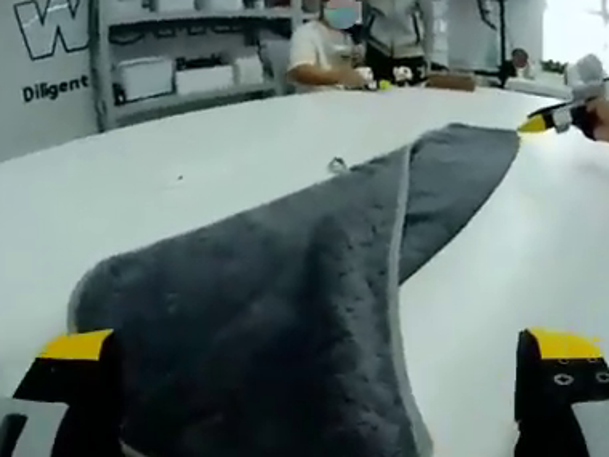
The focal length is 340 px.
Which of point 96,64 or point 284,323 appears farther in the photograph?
point 96,64

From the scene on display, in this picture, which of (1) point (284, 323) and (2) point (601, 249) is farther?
(2) point (601, 249)

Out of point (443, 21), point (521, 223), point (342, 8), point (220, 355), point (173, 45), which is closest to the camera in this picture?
point (220, 355)

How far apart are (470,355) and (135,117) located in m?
2.579

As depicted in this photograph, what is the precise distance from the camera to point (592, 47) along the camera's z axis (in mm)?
3239

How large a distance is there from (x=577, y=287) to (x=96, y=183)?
61.0cm

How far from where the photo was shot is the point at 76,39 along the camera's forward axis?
1.756 meters

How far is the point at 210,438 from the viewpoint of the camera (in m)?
0.130

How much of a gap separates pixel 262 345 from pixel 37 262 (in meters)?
0.262

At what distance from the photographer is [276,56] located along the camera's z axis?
6.652 ft

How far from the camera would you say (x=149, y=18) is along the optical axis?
1.603 meters

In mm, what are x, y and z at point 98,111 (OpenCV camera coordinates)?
(-1555, -820, 2090)

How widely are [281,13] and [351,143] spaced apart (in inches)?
86.72

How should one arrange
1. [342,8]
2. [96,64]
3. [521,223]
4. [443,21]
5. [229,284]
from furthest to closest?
[443,21] → [96,64] → [342,8] → [521,223] → [229,284]

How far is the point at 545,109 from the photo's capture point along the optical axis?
0.448m

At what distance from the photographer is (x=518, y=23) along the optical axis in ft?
13.247

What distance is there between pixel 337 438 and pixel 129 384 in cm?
11.2

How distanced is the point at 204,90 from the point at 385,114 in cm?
183.9

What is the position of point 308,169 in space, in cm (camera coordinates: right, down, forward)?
(0.5, -8.2, 46.4)

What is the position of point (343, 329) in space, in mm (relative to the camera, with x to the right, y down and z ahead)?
(20, 54, 176)

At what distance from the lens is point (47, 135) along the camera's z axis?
6.165 ft

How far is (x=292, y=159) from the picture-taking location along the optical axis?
1.670 feet
